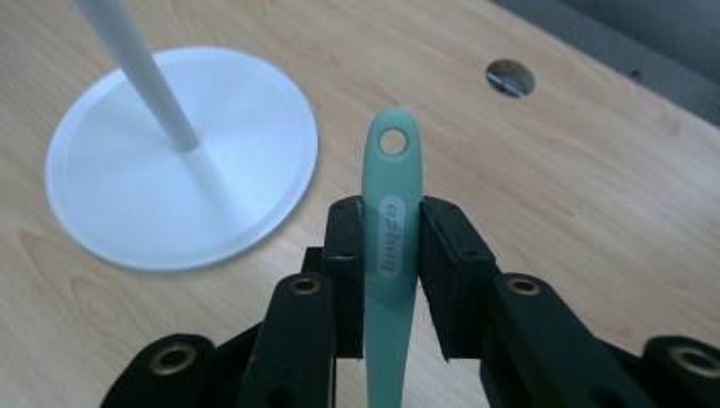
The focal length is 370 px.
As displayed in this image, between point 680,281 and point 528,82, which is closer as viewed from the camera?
point 680,281

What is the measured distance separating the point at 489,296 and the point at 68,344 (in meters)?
0.282

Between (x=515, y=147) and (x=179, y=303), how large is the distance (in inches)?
11.78

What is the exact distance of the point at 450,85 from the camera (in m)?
0.353

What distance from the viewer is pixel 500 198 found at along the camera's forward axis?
0.306m

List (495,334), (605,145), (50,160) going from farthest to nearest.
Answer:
1. (605,145)
2. (50,160)
3. (495,334)

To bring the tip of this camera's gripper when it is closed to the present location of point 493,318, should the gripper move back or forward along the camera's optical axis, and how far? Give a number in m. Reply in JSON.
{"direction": "back", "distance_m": 0.041}

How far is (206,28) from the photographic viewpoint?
36.2 centimetres

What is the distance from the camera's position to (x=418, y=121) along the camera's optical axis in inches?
13.08

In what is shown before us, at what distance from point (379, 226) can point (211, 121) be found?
0.247m

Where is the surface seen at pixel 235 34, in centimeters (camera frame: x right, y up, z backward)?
(-12.2, 16.6, -36.1)

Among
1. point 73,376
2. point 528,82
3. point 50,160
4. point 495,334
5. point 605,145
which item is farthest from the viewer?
point 528,82

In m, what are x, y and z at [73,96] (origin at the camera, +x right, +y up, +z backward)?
(-0.248, 0.093, -0.318)

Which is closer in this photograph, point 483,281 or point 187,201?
point 483,281

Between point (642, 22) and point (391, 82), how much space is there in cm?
152.7

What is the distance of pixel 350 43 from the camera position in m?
0.367

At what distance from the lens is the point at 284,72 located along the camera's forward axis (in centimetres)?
34.4

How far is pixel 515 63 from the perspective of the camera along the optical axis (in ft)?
1.219

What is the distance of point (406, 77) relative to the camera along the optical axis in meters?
0.353

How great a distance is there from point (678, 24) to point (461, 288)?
185.9cm

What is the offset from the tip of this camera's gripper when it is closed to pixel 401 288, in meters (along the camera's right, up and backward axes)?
(0.004, -0.019, -0.002)

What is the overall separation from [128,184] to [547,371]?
304 mm

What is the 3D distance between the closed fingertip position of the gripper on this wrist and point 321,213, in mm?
181

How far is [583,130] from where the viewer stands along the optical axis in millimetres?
343

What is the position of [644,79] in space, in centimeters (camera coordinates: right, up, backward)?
(96.2, 42.0, -123.6)

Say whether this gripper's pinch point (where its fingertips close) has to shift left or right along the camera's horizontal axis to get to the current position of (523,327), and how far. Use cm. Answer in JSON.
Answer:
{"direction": "right", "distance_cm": 1.8}

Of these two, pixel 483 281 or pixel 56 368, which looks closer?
pixel 483 281
